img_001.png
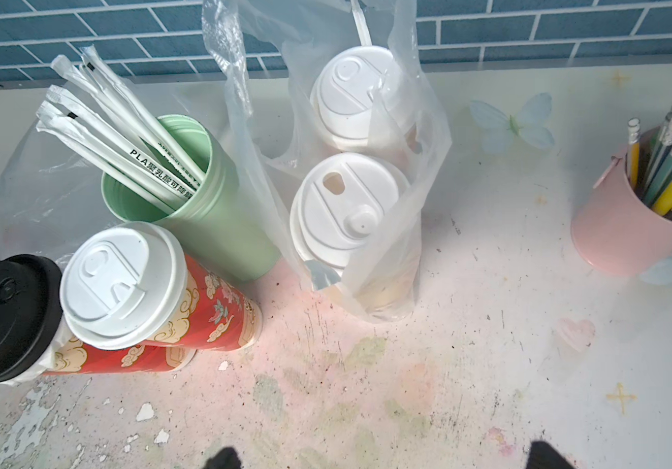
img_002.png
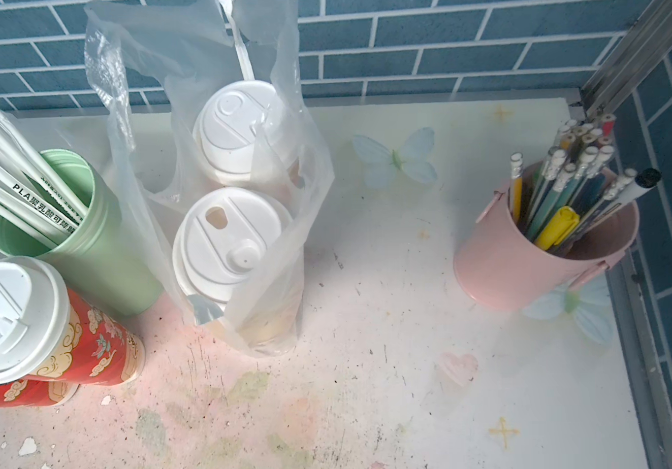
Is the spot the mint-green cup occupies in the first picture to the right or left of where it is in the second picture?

right

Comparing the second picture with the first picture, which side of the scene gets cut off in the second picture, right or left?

left

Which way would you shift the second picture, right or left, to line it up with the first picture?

right

